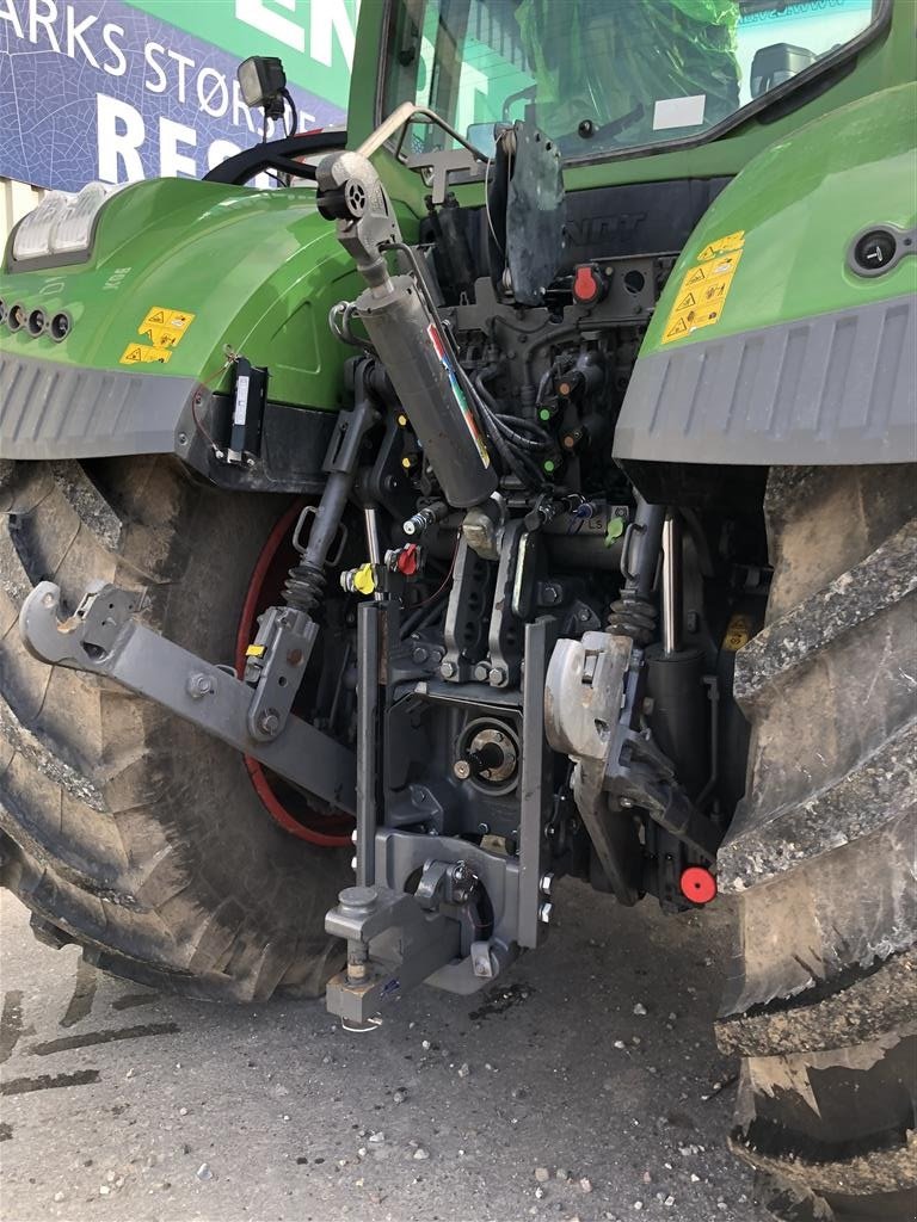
- the red wheel rim distance from lens: 3.9 metres.
- camera-to-yellow tag at 702,292 distance: 2.9 metres.
- the spot at pixel 321,1035 minus the spot at pixel 783,755 depth: 1.4 metres.
- the work light at 61,222 distance from viewpoint: 3.8 metres.
- measured depth of the spot at pixel 628,179: 3.8 metres.
- the spot at pixel 114,555 observed depth: 3.5 metres.
- est. distance the yellow tag at 702,292 to the red wheel rim at 241,646: 1.5 metres.
- Euclidean distance the spot at pixel 321,1035 to the work light at 61,222: 2.2 metres.
